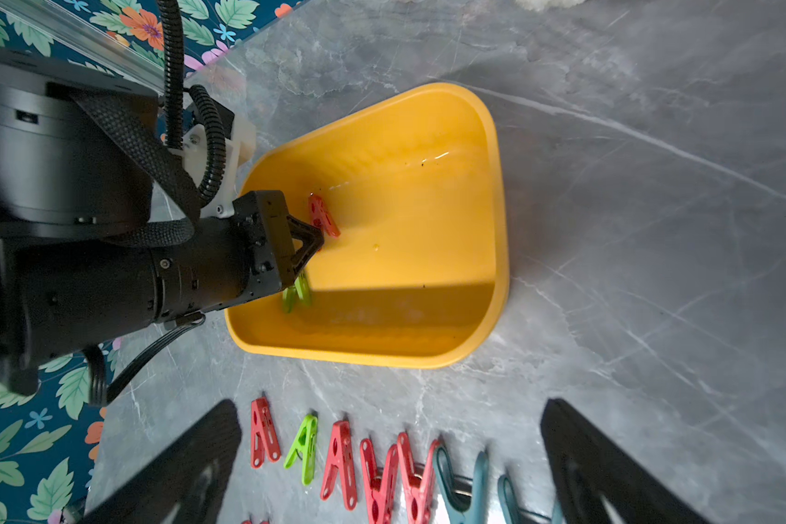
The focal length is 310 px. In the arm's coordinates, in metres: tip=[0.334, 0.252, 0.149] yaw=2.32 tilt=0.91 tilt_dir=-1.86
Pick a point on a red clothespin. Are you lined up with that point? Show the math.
Red clothespin: at (339, 459)
Spot straight below the gripper: (499, 374)
Offset right in the picture ≈ -0.126 m
Offset up in the picture ≈ -0.066 m
Picture right, in the arm's axes = (cos(yaw), sin(yaw)) = (cos(2.32), sin(2.32)) = (-0.681, 0.732)
Picture up, in the arm's axes = (-sin(yaw), cos(yaw)) = (-0.732, -0.681)
Move = offset right * picture right + offset up * picture up = -0.126 * (-0.681, 0.732) + (-0.066) * (-0.732, -0.681) = (0.134, -0.047) m
Goal = tip + move = (0.334, 0.252) + (0.134, -0.047) = (0.468, 0.205) m
Length of the move = sqrt(0.134^2 + (-0.047)^2) = 0.142 m
Lined up (within 0.02 m)? 0.142 >= 0.02, so no
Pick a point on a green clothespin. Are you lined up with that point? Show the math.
Green clothespin: at (302, 449)
Spot straight below the gripper: (499, 374)
Offset right in the picture ≈ -0.170 m
Offset up in the picture ≈ -0.067 m
Picture right, in the arm's axes = (cos(yaw), sin(yaw)) = (cos(2.32), sin(2.32)) = (-0.681, 0.732)
Picture up, in the arm's axes = (-sin(yaw), cos(yaw)) = (-0.732, -0.681)
Move = offset right * picture right + offset up * picture up = -0.170 * (-0.681, 0.732) + (-0.067) * (-0.732, -0.681) = (0.165, -0.079) m
Goal = tip + move = (0.334, 0.252) + (0.165, -0.079) = (0.499, 0.173) m
Length of the move = sqrt(0.165^2 + (-0.079)^2) = 0.183 m
Lined up (within 0.02 m)? 0.183 >= 0.02, so no
